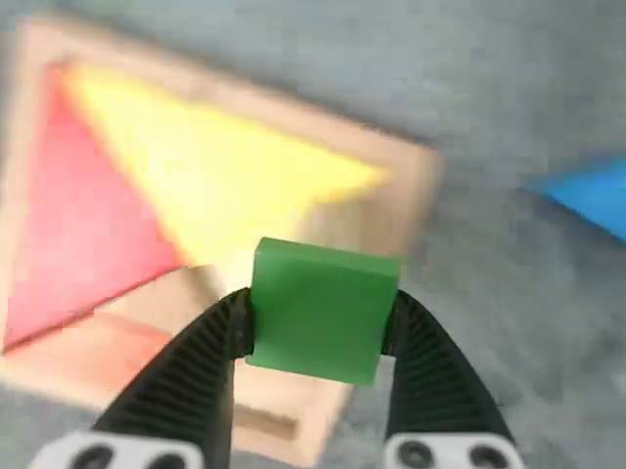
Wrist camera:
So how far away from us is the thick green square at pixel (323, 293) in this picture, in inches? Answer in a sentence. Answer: Along the camera's viewing axis, the thick green square at pixel (323, 293) is 4.5 in out.
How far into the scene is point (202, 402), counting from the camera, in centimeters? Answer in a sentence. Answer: Relative to the camera, point (202, 402) sits at a depth of 8.6 cm.
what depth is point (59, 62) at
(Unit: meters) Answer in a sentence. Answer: Point (59, 62) appears at a camera distance of 0.129 m.
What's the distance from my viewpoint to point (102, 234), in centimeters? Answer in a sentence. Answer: Point (102, 234) appears at a camera distance of 14.1 cm.
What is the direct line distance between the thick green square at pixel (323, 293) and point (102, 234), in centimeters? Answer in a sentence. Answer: The vector from the thick green square at pixel (323, 293) to point (102, 234) has a length of 7.6 cm.
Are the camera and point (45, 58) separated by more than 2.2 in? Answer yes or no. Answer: yes
